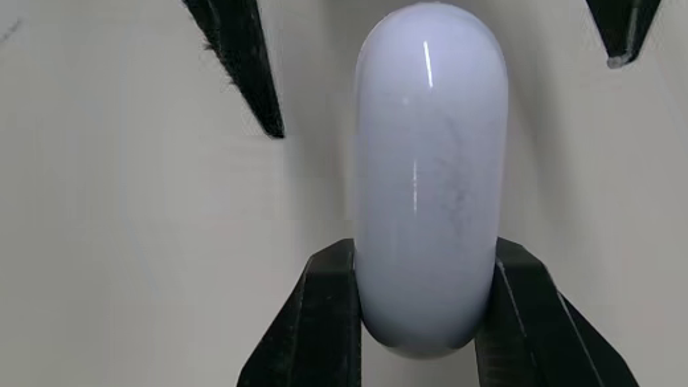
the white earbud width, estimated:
21 millimeters
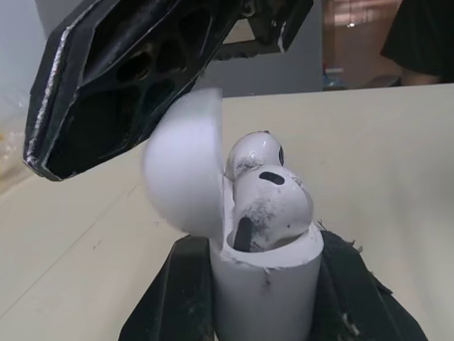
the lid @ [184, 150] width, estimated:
14 millimeters
